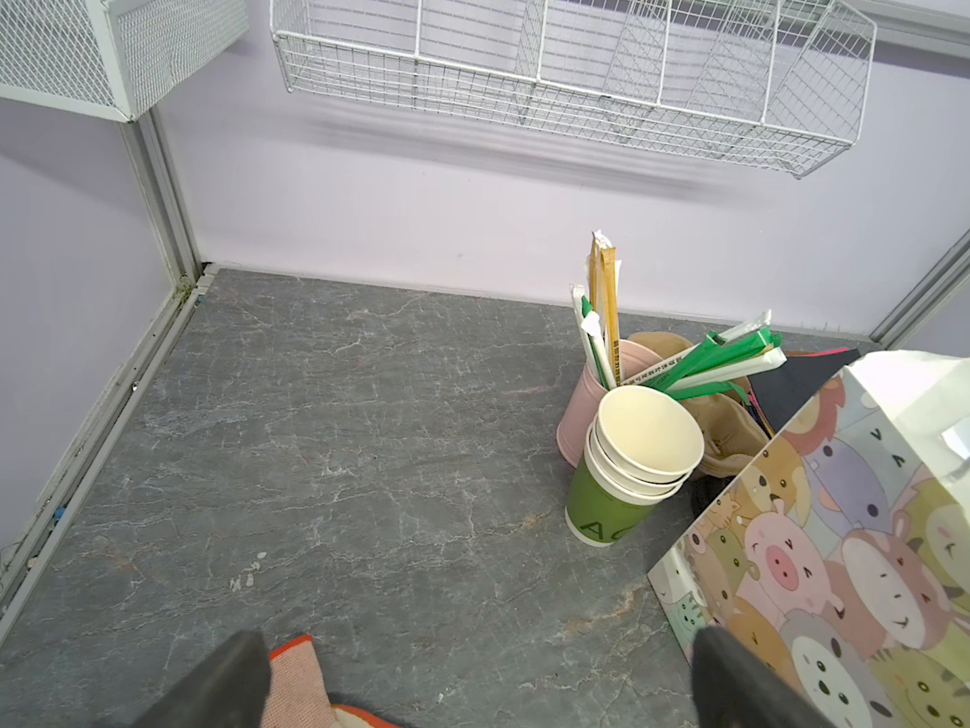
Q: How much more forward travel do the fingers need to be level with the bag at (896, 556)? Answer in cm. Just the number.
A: 10.6
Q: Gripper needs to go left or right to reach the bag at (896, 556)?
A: right
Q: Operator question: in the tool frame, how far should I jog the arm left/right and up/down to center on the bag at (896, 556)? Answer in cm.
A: right 21.2 and down 7.8
